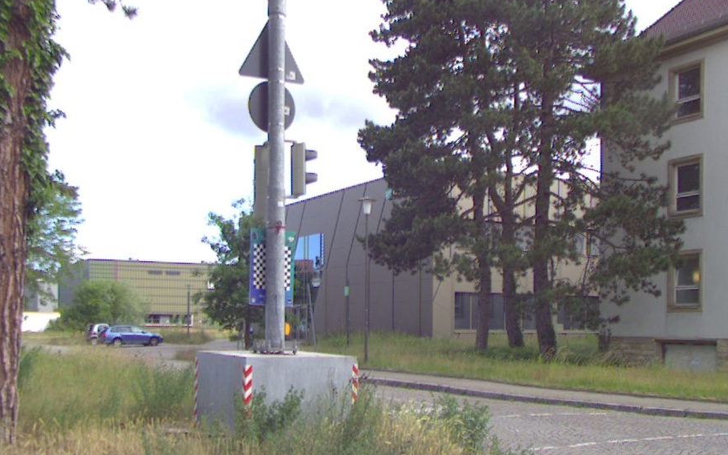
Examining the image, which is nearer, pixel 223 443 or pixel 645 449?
pixel 223 443

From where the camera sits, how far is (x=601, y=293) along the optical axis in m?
29.0

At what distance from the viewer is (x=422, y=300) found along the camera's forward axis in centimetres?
4678

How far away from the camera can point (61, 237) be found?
35.8m

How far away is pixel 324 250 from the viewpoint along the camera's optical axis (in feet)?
187

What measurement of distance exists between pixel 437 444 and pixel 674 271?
92.3ft

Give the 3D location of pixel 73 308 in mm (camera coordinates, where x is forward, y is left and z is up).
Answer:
(63802, 23080, -6087)

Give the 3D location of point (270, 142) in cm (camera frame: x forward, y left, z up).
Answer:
(958, 108, 93)

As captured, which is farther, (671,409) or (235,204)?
(235,204)

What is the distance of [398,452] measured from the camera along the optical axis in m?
7.22

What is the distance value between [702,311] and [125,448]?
28.9 m

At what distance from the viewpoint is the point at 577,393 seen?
18012 millimetres

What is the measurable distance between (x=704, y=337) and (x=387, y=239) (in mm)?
12321

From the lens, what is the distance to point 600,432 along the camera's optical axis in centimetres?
1139

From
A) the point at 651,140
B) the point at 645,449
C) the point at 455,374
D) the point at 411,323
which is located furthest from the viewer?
the point at 411,323

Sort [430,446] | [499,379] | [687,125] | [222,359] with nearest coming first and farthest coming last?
1. [430,446]
2. [222,359]
3. [499,379]
4. [687,125]

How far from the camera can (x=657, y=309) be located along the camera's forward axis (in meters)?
33.5

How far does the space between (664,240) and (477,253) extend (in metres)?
7.20

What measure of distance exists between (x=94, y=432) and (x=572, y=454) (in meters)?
5.36

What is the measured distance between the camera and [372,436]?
24.5 ft

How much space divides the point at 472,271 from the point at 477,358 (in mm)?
2809

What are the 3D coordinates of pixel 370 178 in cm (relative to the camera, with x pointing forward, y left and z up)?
(5220, -36, 287)
